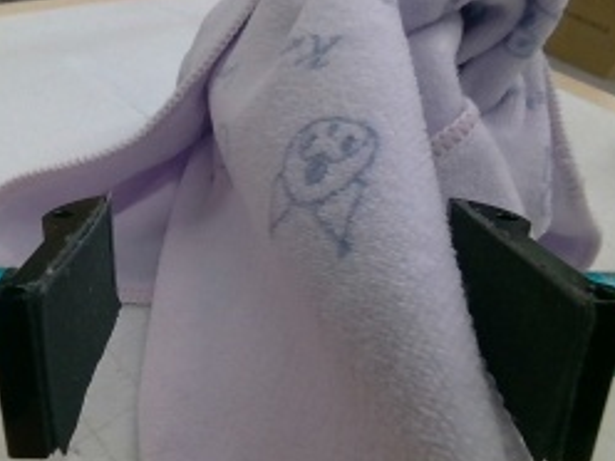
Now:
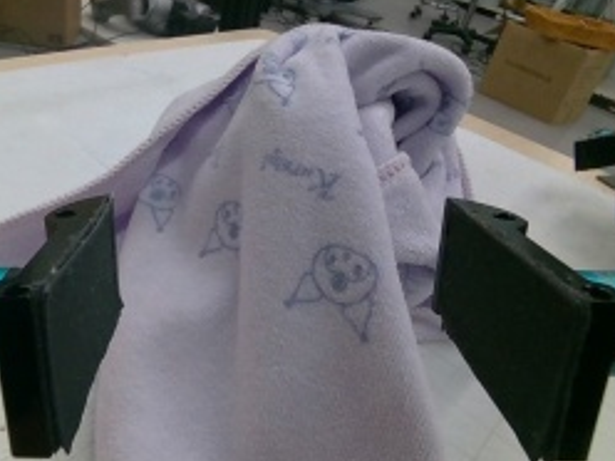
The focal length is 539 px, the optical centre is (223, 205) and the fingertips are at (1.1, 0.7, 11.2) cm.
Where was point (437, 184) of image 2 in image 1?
[513, 118]
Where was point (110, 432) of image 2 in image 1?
[155, 420]
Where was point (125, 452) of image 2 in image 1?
[166, 445]
